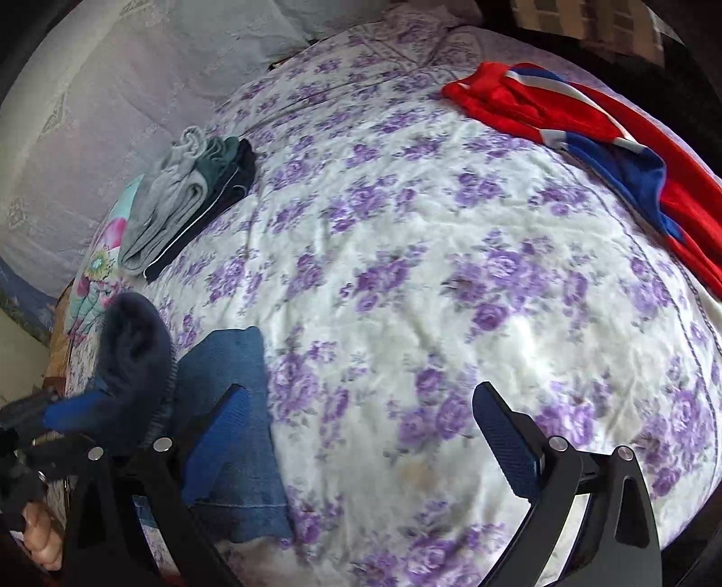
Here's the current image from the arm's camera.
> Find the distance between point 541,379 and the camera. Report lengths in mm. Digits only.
113
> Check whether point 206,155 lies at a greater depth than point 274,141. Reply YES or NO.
NO
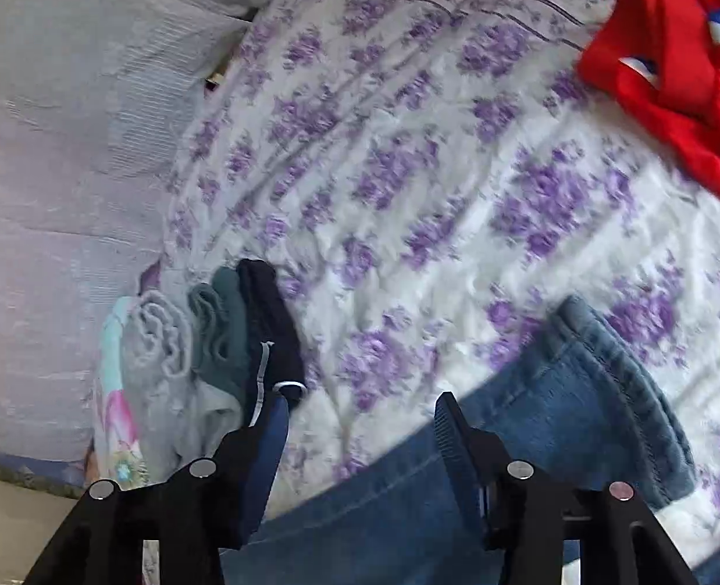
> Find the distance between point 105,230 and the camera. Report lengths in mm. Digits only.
546
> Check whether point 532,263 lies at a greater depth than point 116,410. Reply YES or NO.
NO
